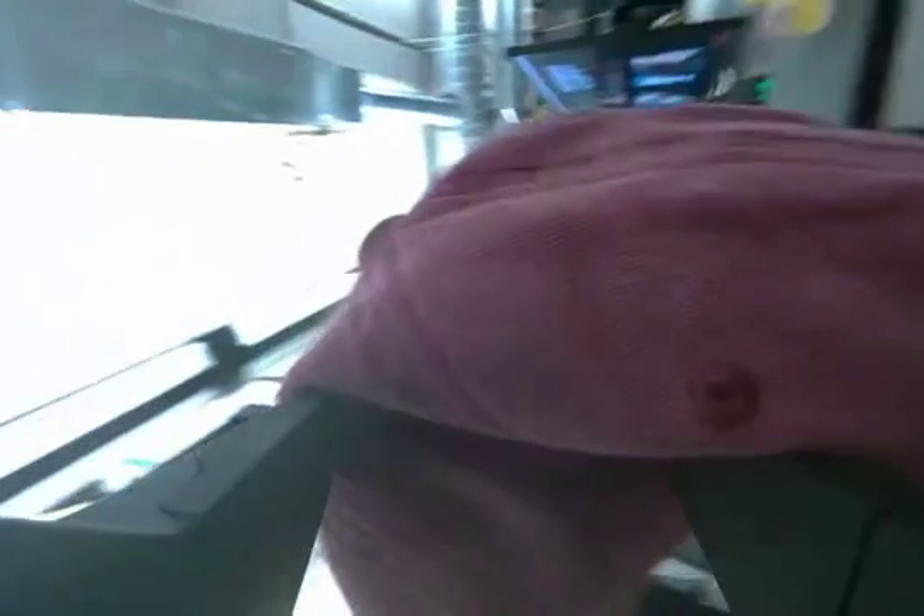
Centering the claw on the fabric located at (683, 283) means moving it 2 centimetres right and 3 centimetres up.
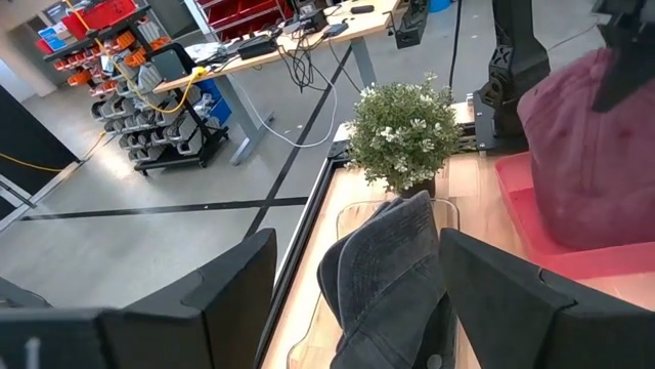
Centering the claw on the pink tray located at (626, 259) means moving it 33 centimetres right and 15 centimetres down.
